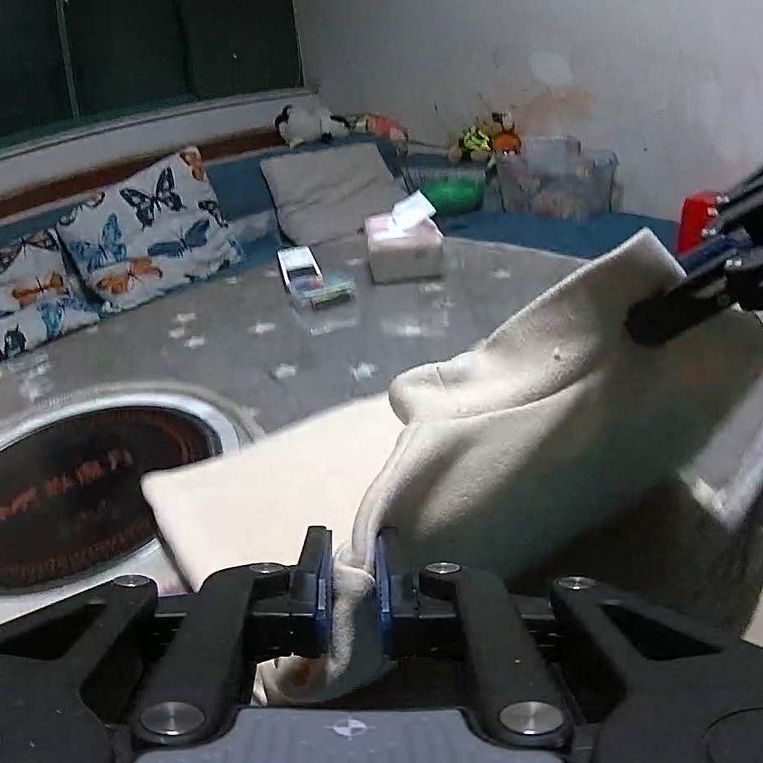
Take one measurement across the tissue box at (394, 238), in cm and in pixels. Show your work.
Actual size ~ 8.5 cm
Opposite edges: (367, 242), (441, 233)
Size in pixels = sqrt((441 - 367)**2 + (242 - 233)**2) = 75 px
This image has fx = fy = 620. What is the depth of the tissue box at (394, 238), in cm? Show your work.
Distance from the camera = focal length * actual size / size in pixels = 620 * 8.5 / 75 = 70.3 cm
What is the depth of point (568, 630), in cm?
8.5
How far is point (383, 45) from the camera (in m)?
2.75
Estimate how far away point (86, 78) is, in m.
2.54
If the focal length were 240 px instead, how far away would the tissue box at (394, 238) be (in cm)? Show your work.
Distance from the camera = focal length * actual size / size in pixels = 240 * 8.5 / 75 = 27.2 cm
